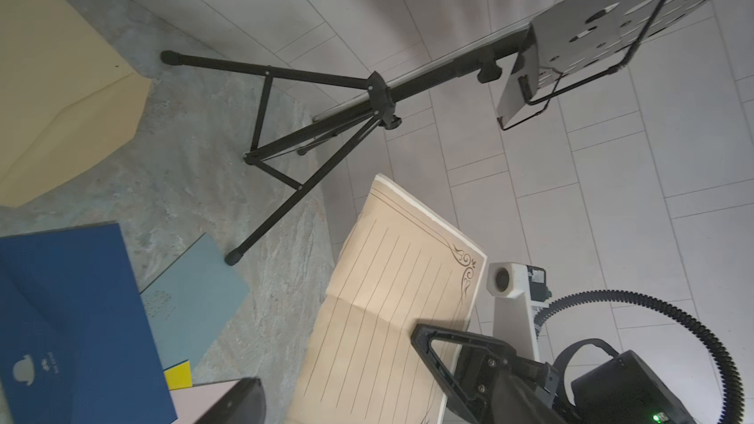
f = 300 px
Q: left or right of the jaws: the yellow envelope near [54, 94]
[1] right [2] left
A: 2
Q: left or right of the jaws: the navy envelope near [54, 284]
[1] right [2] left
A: 2
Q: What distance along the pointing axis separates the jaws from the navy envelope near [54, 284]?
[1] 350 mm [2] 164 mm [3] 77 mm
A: 2
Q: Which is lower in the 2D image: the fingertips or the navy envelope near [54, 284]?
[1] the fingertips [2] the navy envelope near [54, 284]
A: 1
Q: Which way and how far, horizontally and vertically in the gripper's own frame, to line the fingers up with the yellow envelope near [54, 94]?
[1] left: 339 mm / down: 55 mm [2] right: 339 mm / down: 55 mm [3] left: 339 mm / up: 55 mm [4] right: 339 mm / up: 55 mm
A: 3
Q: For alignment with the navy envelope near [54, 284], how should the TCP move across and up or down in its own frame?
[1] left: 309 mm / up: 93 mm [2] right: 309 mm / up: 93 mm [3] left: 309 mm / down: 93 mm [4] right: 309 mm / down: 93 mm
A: 3
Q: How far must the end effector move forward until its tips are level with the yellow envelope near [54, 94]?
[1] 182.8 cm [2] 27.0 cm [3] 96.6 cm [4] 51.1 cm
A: 2
